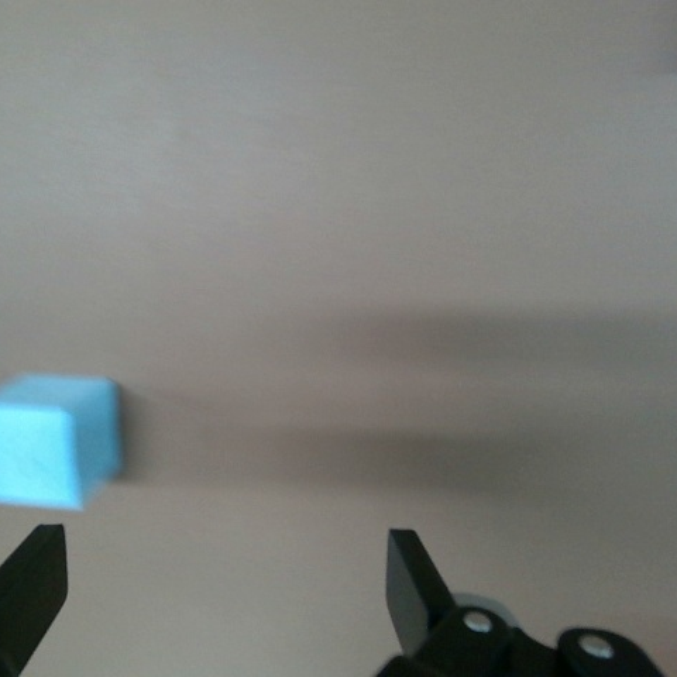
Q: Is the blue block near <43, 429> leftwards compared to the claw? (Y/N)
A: Y
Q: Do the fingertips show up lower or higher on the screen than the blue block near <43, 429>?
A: lower
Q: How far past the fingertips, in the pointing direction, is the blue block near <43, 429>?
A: about 135 mm
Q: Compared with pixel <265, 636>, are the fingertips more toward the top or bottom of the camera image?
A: top
